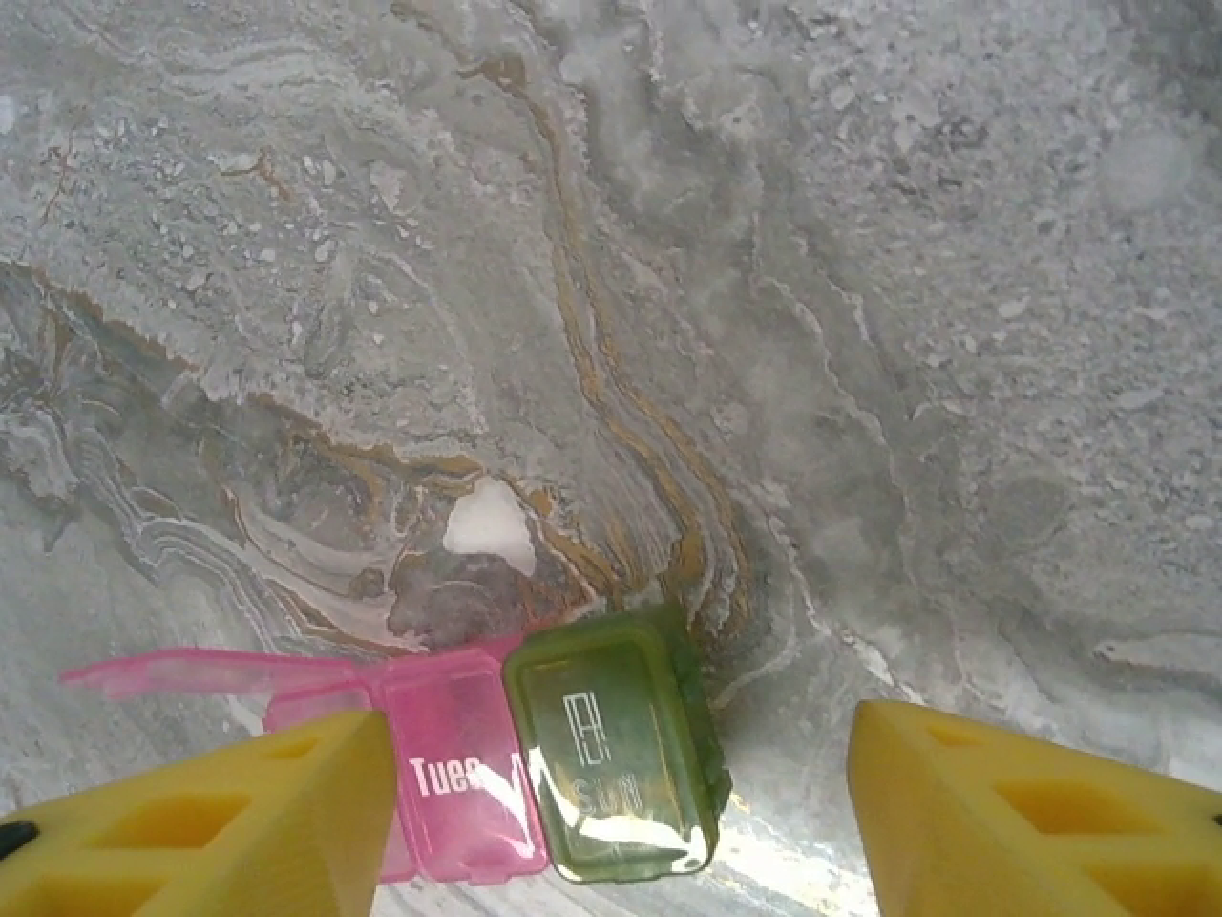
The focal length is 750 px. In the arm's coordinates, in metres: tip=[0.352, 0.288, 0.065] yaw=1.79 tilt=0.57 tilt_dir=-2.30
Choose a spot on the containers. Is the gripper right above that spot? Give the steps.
Containers: pixel (564, 755)
Going straight down, the gripper lands at: (677, 686)
Gap right in the picture ≈ -0.019 m
Gap up in the picture ≈ -0.012 m
Picture right, in the arm's axes = (cos(yaw), sin(yaw)) = (cos(1.79), sin(1.79)) = (-0.217, 0.976)
Picture up, in the arm's axes = (-sin(yaw), cos(yaw)) = (-0.976, -0.217)
Move = gap right * picture right + gap up * picture up = -0.019 * (-0.217, 0.976) + (-0.012) * (-0.976, -0.217) = (0.016, -0.016) m
Target = tip + move = (0.352, 0.288) + (0.016, -0.016) = (0.368, 0.272) m
Length of the move = sqrt(0.016^2 + (-0.016)^2) = 0.023 m
Lined up (within 0.02 m)? 0.023 >= 0.02, so no
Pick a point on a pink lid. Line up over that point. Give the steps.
Pink lid: pixel (191, 673)
Going straight down, the gripper lands at: (677, 686)
Gap right in the picture ≈ -0.130 m
Gap up in the picture ≈ -0.014 m
Picture right, in the arm's axes = (cos(yaw), sin(yaw)) = (cos(1.79), sin(1.79)) = (-0.217, 0.976)
Picture up, in the arm's axes = (-sin(yaw), cos(yaw)) = (-0.976, -0.217)
Move = gap right * picture right + gap up * picture up = -0.130 * (-0.217, 0.976) + (-0.014) * (-0.976, -0.217) = (0.042, -0.124) m
Target = tip + move = (0.352, 0.288) + (0.042, -0.124) = (0.394, 0.164) m
Length of the move = sqrt(0.042^2 + (-0.124)^2) = 0.131 m
Lined up before the move (within 0.02 m)? 0.131 >= 0.02, so no
